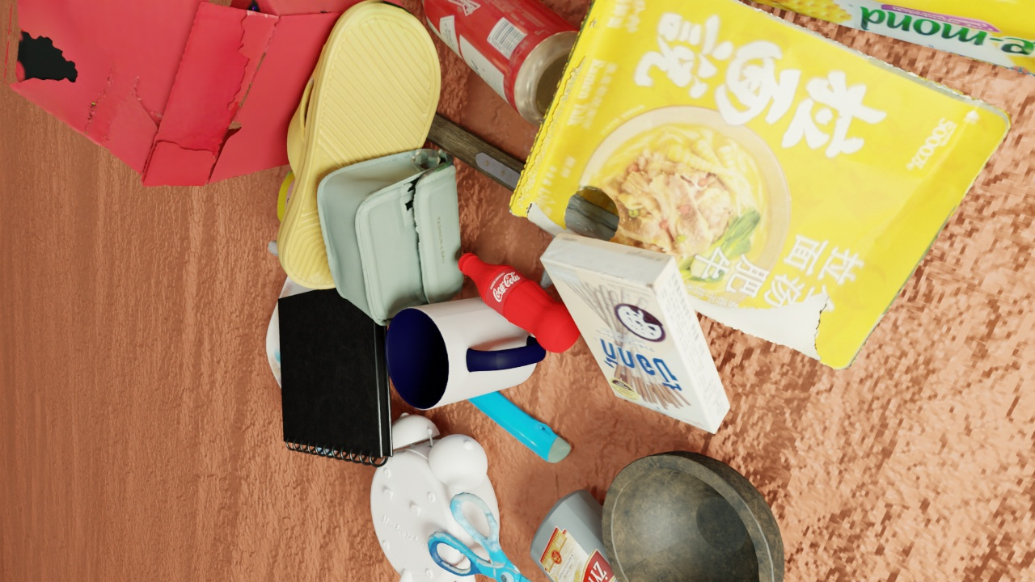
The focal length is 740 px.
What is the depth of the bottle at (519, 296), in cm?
56.7
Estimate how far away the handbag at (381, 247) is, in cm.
60.4
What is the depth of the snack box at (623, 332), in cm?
46.0
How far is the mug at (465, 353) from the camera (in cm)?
58.2
